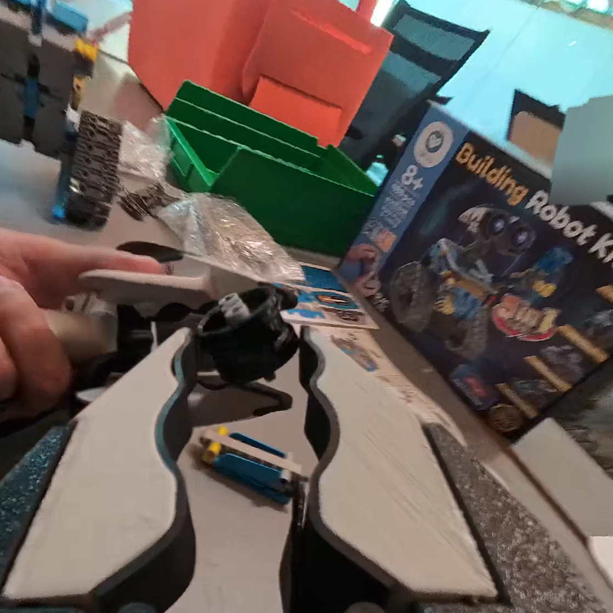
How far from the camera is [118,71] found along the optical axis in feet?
3.019

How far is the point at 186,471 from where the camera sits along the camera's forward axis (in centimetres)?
25.5

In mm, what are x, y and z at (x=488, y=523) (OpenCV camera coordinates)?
(29, 36, 71)

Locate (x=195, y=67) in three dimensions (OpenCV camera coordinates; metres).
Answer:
(-0.178, -0.356, 0.733)

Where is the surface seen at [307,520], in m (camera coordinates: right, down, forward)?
(0.000, 0.037, 0.071)

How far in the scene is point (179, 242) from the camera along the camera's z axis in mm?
489

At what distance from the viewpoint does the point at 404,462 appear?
8.3 cm

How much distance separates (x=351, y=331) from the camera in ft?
1.712

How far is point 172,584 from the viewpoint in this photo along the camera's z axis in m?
0.064

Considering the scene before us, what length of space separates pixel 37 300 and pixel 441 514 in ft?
0.651

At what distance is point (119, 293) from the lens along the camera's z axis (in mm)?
174

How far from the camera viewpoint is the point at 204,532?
8.96 inches

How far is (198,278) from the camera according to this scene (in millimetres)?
174
